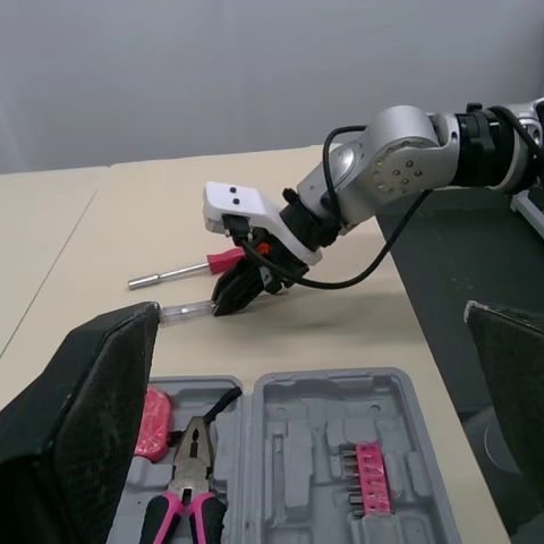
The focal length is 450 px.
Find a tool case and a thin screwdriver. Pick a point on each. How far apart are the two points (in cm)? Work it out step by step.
Tool case: pixel (280, 441), depth: about 30.6 cm
Thin screwdriver: pixel (218, 263), depth: about 46.4 cm
Gap in the image plane: about 14.1 cm
Depth gap = 46.4 - 30.6 = 15.8 cm
Straight-line distance = sqrt(gap in the image plane^2 + depth gap^2) = sqrt(14.1^2 + 15.8^2) = 21.2 cm
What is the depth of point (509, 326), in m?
0.085
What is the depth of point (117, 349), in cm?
7.6
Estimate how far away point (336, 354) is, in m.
0.376
